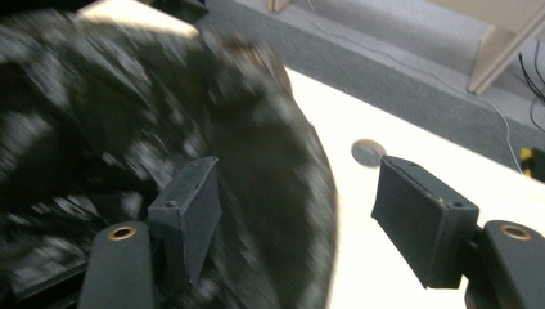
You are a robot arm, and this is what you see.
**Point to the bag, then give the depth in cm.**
<97, 129>, 19 centimetres

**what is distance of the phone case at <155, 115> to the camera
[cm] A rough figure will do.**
not in the image

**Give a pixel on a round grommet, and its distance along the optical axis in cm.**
<368, 152>, 38 centimetres

